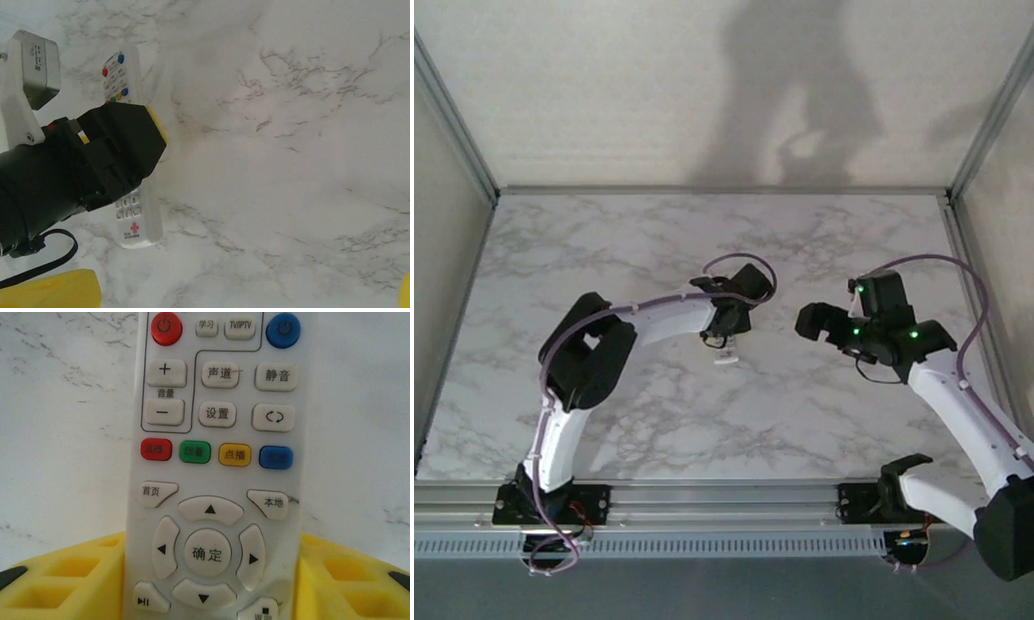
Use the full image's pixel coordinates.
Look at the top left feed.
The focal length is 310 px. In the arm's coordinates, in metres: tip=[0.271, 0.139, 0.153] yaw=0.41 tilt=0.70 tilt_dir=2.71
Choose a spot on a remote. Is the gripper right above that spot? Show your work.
Remote: at (138, 216)
Spot straight below the gripper: (347, 232)
Error right in the image ≈ -0.157 m
Error up in the image ≈ 0.008 m
Image right, in the arm's axes = (cos(yaw), sin(yaw)) = (cos(0.41), sin(0.41)) = (0.917, 0.399)
Image up, in the arm's axes = (-sin(yaw), cos(yaw)) = (-0.399, 0.917)
Move = error right * image right + error up * image up = -0.157 * (0.917, 0.399) + 0.008 * (-0.399, 0.917) = (-0.147, -0.055) m
Goal = tip + move = (0.271, 0.139) + (-0.147, -0.055) = (0.124, 0.084) m
Length of the move = sqrt((-0.147)^2 + (-0.055)^2) = 0.157 m
Lined up (within 0.02 m)? 0.157 >= 0.02, so no
